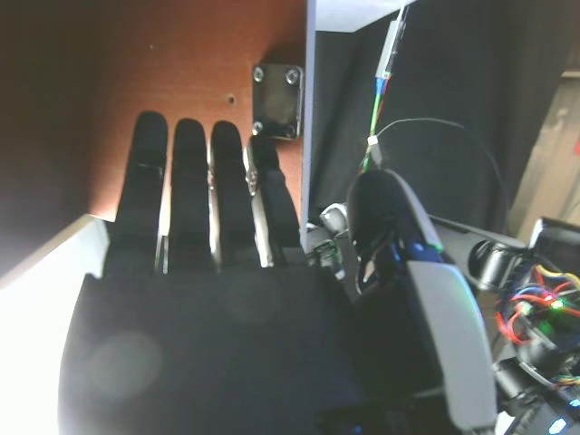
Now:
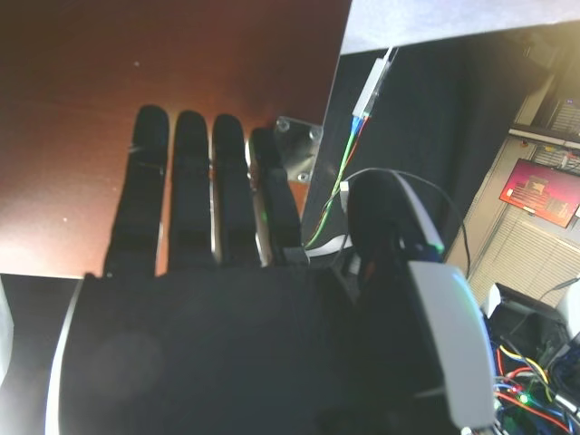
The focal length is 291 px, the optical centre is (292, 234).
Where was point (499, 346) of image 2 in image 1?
[537, 266]
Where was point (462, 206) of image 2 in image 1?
[518, 159]
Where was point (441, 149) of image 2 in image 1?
[485, 103]
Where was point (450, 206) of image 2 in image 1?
[504, 160]
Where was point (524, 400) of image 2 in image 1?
[558, 305]
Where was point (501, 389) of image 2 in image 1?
[533, 293]
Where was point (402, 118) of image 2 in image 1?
[438, 77]
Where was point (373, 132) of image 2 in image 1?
[409, 96]
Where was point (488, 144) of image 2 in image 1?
[540, 89]
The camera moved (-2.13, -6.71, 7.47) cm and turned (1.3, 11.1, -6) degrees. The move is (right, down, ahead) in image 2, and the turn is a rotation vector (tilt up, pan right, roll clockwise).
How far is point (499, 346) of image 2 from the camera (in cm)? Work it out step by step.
In image 1: (537, 266)
Lens distortion: too large to triangulate
Depth ≈ 38.9 cm
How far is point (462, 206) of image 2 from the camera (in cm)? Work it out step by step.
In image 1: (518, 159)
Lens distortion: too large to triangulate
Depth ≈ 119.3 cm
